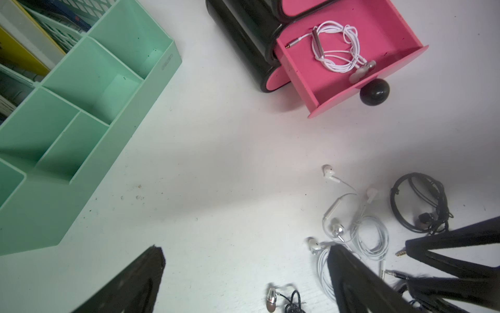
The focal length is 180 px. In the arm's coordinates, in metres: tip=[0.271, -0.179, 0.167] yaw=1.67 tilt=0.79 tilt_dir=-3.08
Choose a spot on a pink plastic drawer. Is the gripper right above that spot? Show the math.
Pink plastic drawer: at (391, 44)
Going straight down, the gripper lands at: (242, 231)
Error right in the picture ≈ 0.207 m
Error up in the picture ≈ 0.230 m
Picture right, in the arm's axes = (cos(yaw), sin(yaw)) = (cos(1.67), sin(1.67)) = (-0.099, 0.995)
Picture up, in the arm's axes = (-sin(yaw), cos(yaw)) = (-0.995, -0.099)
Move = error right × picture right + error up × picture up = 0.207 × (-0.099, 0.995) + 0.230 × (-0.995, -0.099) = (-0.249, 0.183) m
Goal = tip + move = (0.271, -0.179) + (-0.249, 0.183) = (0.022, 0.004) m
Distance to move = √((-0.249)² + 0.183²) = 0.309 m
Lined up (within 0.02 m)? 0.309 ≥ 0.02, so no
